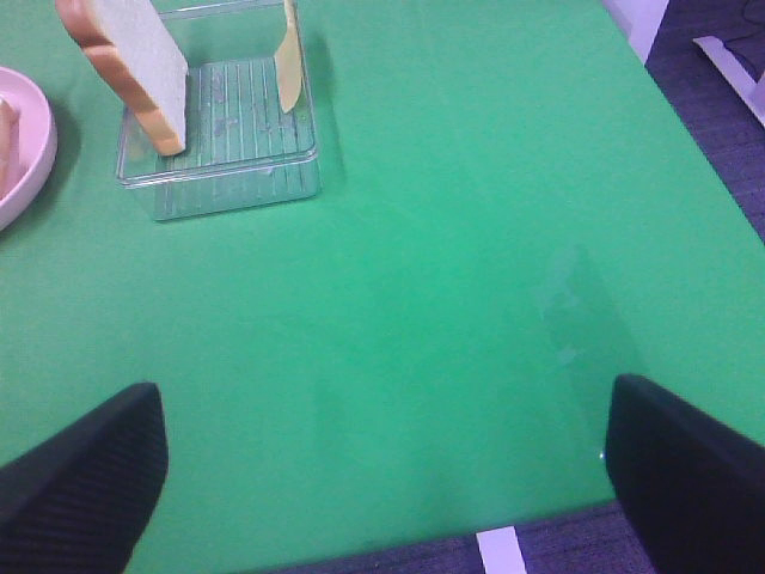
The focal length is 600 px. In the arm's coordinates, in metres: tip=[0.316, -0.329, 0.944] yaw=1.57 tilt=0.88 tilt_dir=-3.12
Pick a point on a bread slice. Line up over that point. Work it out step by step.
Bread slice: pixel (123, 36)
Spot straight below the gripper: (379, 531)
Offset right in the picture ≈ -0.167 m
Offset up in the picture ≈ 0.293 m
Picture right, in the arm's axes = (cos(yaw), sin(yaw)) = (cos(1.57), sin(1.57)) = (0.001, 1.000)
Picture up, in the arm's axes = (-sin(yaw), cos(yaw)) = (-1.000, 0.001)
Move = offset right · picture right + offset up · picture up = -0.167 · (0.001, 1.000) + 0.293 · (-1.000, 0.001) = (-0.293, -0.167) m
New position = tip + move = (0.316, -0.329) + (-0.293, -0.167) = (0.023, -0.496) m
Distance to move = √((-0.293)² + (-0.167)²) = 0.337 m
Lined up before moving (within 0.02 m)? 0.337 ≥ 0.02, so no
